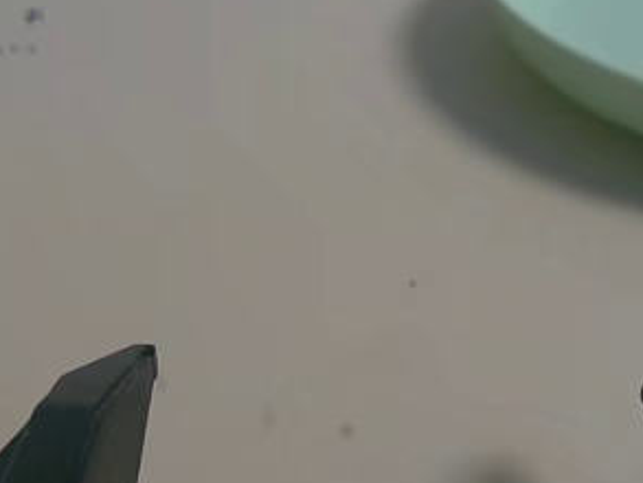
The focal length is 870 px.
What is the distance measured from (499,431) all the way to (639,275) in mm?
60

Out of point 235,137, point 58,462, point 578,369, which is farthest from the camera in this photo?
point 235,137

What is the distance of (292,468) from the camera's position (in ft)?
0.562

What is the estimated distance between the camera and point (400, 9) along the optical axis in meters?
0.319

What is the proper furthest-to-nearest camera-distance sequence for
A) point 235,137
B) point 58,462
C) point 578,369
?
point 235,137, point 578,369, point 58,462

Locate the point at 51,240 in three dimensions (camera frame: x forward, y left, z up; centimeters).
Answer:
(23.1, 7.1, 0.0)

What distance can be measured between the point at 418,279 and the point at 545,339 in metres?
0.035

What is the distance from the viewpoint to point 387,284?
0.693ft

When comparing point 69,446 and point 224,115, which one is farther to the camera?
point 224,115

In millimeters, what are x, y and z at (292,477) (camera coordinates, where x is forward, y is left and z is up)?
(170, 6, -47)

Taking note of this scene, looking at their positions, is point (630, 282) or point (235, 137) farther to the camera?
point (235, 137)

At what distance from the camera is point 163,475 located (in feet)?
0.564

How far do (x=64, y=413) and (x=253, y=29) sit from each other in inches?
9.22

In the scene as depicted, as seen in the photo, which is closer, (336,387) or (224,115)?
(336,387)

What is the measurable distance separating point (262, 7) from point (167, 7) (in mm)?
35

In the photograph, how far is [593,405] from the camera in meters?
0.179

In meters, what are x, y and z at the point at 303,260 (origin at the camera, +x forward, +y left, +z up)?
(0.219, 0.004, -0.005)

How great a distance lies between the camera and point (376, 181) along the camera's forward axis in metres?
0.243

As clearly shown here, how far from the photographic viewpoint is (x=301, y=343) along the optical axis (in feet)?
0.648

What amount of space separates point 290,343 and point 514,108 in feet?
0.373

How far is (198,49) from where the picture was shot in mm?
305

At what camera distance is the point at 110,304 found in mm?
211

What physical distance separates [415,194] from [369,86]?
0.057 meters
